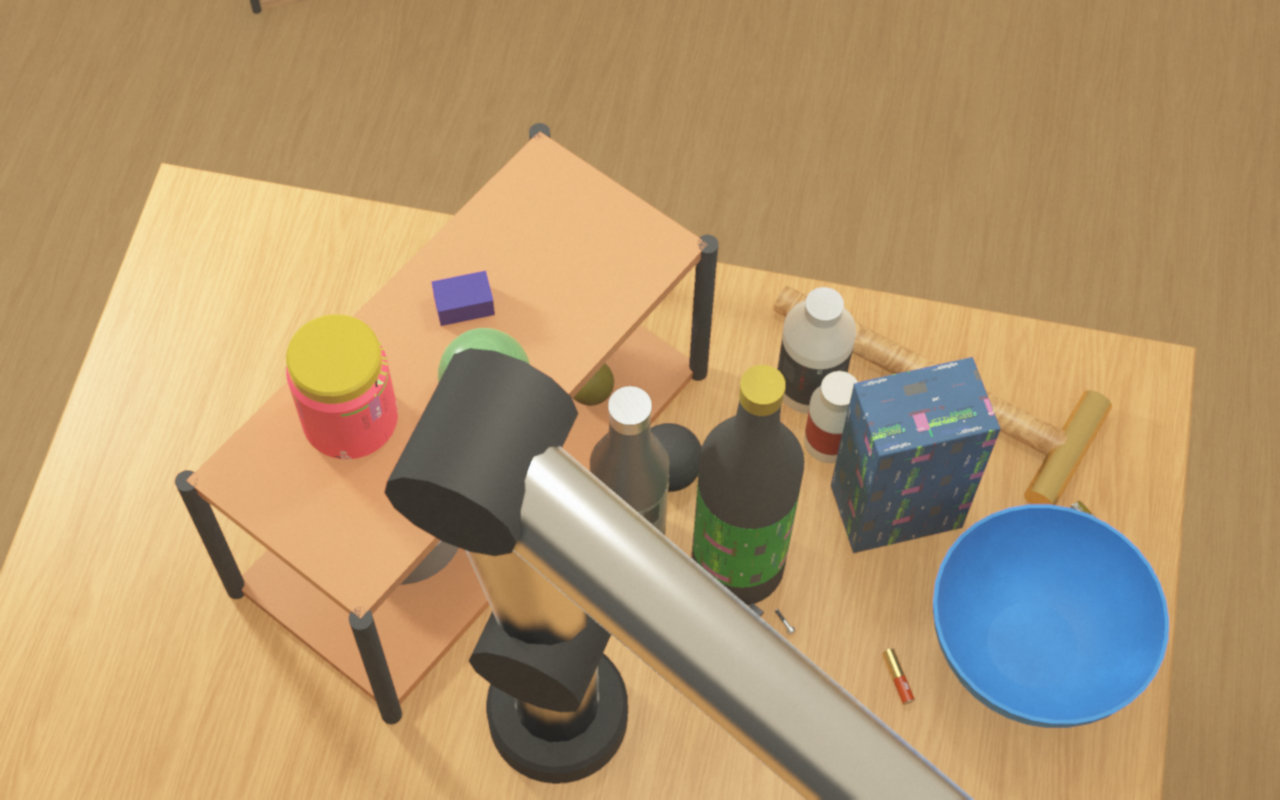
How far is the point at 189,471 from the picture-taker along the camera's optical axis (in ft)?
4.416

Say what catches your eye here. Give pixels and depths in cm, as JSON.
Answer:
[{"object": "box", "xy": [913, 453], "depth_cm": 139.4}, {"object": "bottle", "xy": [828, 416], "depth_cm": 151.8}]

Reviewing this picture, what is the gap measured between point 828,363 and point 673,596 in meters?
0.496

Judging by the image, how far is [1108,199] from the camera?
8.830ft

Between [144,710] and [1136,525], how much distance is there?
2.644 feet

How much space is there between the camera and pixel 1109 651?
1486 millimetres

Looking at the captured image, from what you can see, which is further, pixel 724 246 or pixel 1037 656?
pixel 724 246

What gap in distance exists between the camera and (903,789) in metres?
1.067

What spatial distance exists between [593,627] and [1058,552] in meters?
0.433

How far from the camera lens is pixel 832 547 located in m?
1.543

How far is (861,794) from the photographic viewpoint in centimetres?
106.5

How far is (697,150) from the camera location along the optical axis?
2.724m

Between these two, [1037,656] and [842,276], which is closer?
[1037,656]

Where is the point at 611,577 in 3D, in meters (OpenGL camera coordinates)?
(-0.016, -0.100, -1.066)

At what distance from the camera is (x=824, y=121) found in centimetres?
275.1

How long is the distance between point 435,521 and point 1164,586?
2.294 ft

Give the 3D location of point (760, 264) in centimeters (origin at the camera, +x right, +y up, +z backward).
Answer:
(16.7, 18.8, -263.4)
